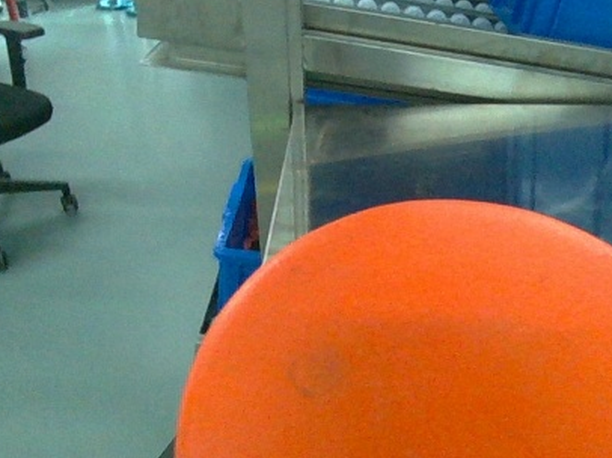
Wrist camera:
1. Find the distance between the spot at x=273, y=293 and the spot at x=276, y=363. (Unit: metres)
0.010 metres.
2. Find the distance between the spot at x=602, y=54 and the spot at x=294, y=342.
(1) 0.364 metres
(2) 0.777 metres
(2)
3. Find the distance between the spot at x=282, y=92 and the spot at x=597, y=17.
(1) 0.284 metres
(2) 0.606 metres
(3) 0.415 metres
(3)
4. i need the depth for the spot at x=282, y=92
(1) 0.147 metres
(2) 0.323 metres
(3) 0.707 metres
(3)
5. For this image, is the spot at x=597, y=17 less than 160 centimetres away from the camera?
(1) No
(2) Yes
(2)
